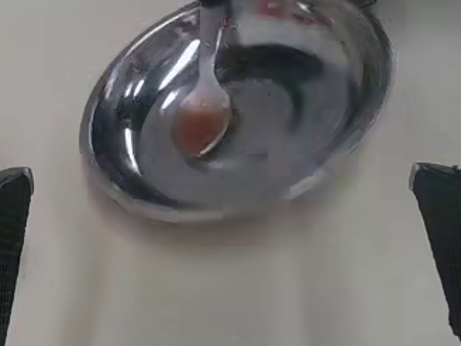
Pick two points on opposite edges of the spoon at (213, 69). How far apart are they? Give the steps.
Physical span ≈ 7.9 cm
Opposite edges: (194, 155), (228, 3)
Span in pixels = √((228 - 194)² + (155 - 3)²) = 156 px
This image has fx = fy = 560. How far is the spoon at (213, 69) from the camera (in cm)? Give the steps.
Depth = focal length · physical span / span in pixels = 560 · 7.9 / 156 = 28.4 cm
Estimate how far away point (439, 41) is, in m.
0.290
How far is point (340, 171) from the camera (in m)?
0.244
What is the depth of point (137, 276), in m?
0.228
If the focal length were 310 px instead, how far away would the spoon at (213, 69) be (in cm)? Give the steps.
Depth = focal length · physical span / span in pixels = 310 · 7.9 / 156 = 15.7 cm
